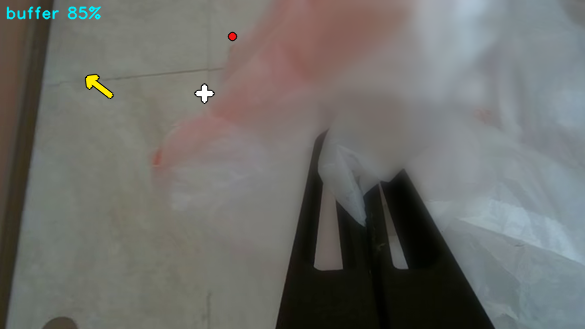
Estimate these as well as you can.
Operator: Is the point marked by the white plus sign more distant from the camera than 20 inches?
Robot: yep
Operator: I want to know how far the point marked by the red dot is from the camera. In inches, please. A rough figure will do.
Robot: 32 inches
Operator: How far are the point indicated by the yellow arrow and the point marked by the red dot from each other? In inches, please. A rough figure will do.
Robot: 11 inches
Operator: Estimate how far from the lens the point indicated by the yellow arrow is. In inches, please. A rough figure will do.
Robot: 32 inches
